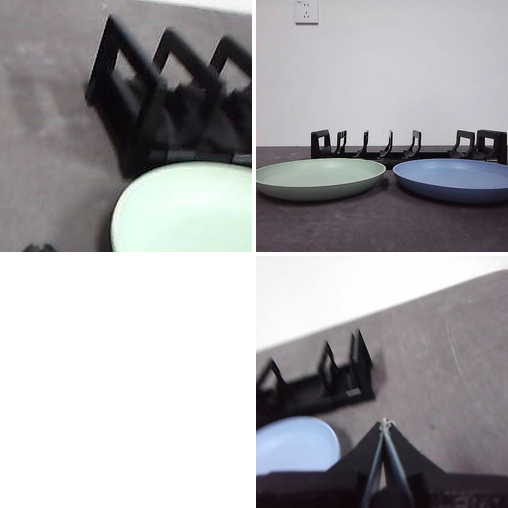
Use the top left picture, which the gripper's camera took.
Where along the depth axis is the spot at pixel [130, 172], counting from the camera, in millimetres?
400 millimetres.
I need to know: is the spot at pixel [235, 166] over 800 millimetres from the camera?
No.
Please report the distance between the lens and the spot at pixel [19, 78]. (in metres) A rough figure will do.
0.49 metres.
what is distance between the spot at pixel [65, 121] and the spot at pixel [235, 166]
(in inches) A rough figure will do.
5 inches.
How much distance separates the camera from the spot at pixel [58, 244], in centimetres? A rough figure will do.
32 centimetres.
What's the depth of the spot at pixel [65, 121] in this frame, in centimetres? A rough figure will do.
44 centimetres.
